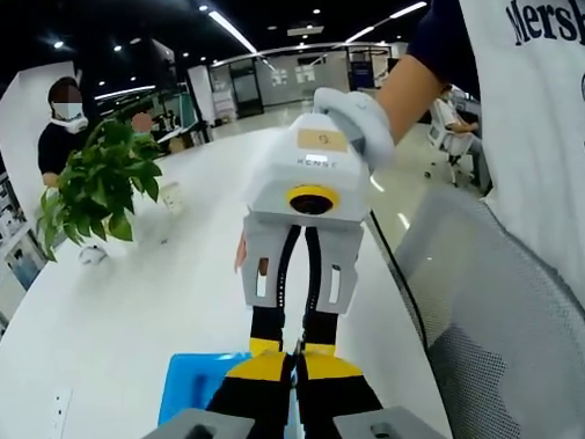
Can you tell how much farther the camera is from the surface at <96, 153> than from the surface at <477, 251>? I'd say 169 millimetres.
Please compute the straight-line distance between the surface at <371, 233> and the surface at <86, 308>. Straight line: 661 millimetres.
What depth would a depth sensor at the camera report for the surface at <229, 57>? About 4882 millimetres from the camera.
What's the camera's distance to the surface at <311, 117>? Maybe 131 millimetres.
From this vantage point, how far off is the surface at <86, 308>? Depth: 385 millimetres.
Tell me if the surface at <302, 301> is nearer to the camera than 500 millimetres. yes
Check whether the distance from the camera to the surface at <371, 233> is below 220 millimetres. no
